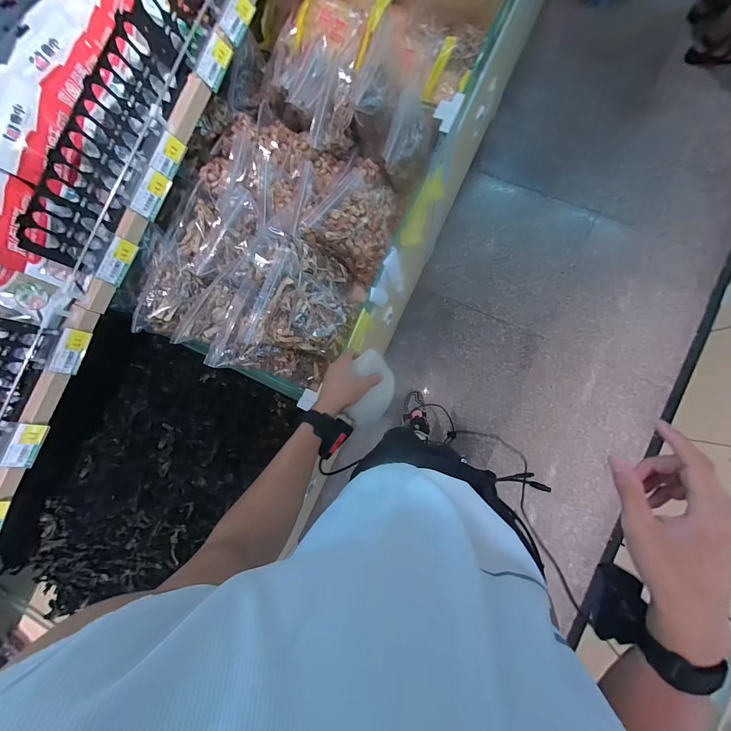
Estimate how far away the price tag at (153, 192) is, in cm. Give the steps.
Opposite edges: (161, 174), (140, 215)
True span ≈ 8.3 cm
Apparent span = √((161 − 140)² + (215 − 174)²) = 46 px
Focal length ≈ 330 px
Distance from the camera = focal length × true span / apparent span = 330 × 8.3 / 46 = 59.5 cm
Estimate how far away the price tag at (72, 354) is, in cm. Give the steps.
Opposite edges: (79, 330), (60, 373)
True span ≈ 8.2 cm
Apparent span = √((79 − 60)² + (373 − 330)²) = 47 px
Distance from the camera = focal length × true span / apparent span = 330 × 8.2 / 47 = 57.6 cm
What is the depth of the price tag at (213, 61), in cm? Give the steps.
Opposite edges: (224, 35), (203, 82)
True span ≈ 9.2 cm
Apparent span = √((224 − 203)² + (82 − 35)²) = 51 px
Distance from the camera = focal length × true span / apparent span = 330 × 9.2 / 51 = 59.5 cm
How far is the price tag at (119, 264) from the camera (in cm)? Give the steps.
Opposite edges: (127, 240), (105, 282)
True span ≈ 8.3 cm
Apparent span = √((127 − 105)² + (282 − 240)²) = 47 px
Distance from the camera = focal length × true span / apparent span = 330 × 8.3 / 47 = 58.3 cm
